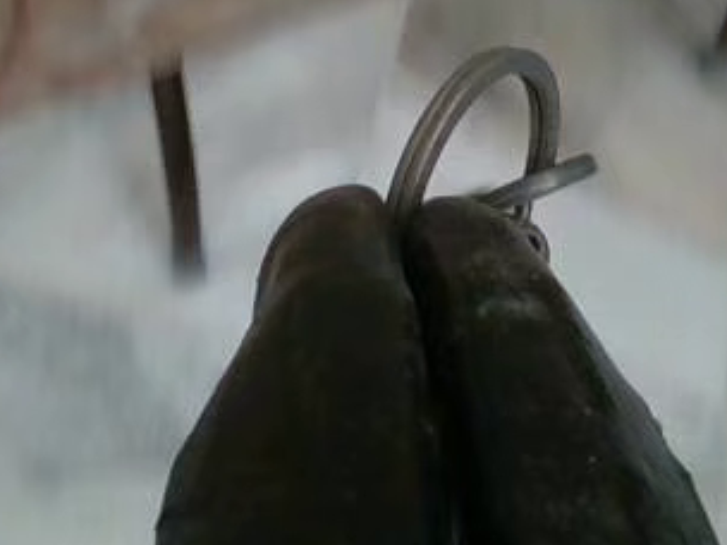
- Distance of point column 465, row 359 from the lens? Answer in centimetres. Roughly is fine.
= 7
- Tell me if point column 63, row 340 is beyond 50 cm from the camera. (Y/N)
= Y.
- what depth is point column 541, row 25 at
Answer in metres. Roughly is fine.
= 0.74
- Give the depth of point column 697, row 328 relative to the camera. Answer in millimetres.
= 702
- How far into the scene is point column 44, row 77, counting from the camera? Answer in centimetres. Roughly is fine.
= 40
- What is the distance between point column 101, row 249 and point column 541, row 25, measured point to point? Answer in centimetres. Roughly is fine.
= 38
